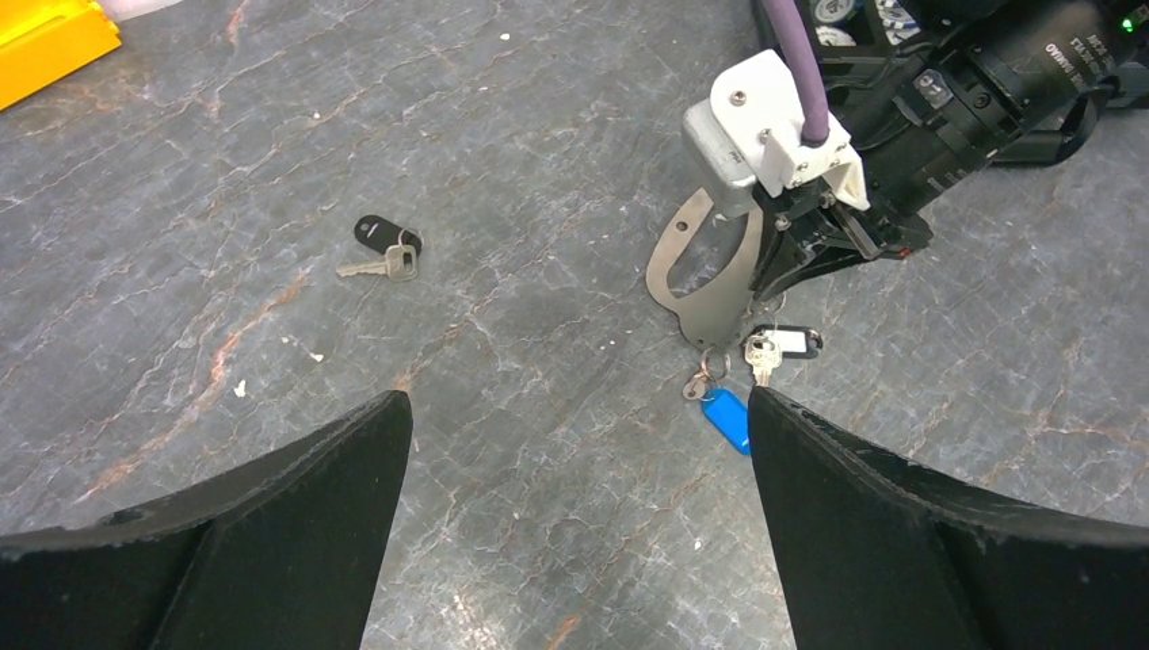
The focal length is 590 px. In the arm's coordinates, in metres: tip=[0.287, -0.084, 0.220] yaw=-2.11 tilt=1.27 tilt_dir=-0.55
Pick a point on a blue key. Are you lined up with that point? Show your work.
Blue key: pixel (724, 409)
Where the gripper would land, going straight down: (565, 492)
Offset right in the picture ≈ 0.099 m
Offset up in the picture ≈ 0.049 m
Picture right, in the arm's axes = (cos(yaw), sin(yaw)) = (cos(-2.11), sin(-2.11)) = (-0.513, -0.858)
Picture up, in the arm's axes = (-sin(yaw), cos(yaw)) = (0.858, -0.513)
Move = offset right × picture right + offset up × picture up = 0.099 × (-0.513, -0.858) + 0.049 × (0.858, -0.513) = (-0.009, -0.110) m
New position = tip + move = (0.287, -0.084) + (-0.009, -0.110) = (0.278, -0.194) m
Length of the move = √((-0.009)² + (-0.110)²) = 0.110 m
Lined up (within 0.02 m)? 0.110 ≥ 0.02, so no
